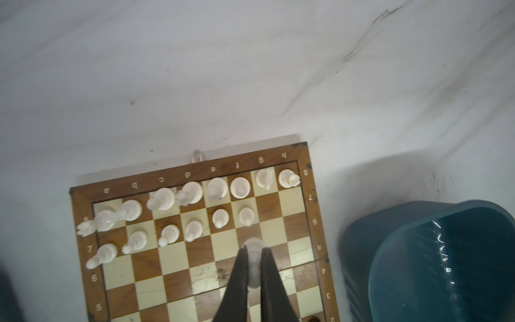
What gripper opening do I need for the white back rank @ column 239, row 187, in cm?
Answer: 2.1 centimetres, roughly.
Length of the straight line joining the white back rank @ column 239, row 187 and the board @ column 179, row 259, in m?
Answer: That's roughly 0.089 metres.
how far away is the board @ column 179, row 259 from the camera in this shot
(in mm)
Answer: Estimated at 178 millimetres.
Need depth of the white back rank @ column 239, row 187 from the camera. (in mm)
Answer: 182 millimetres from the camera.
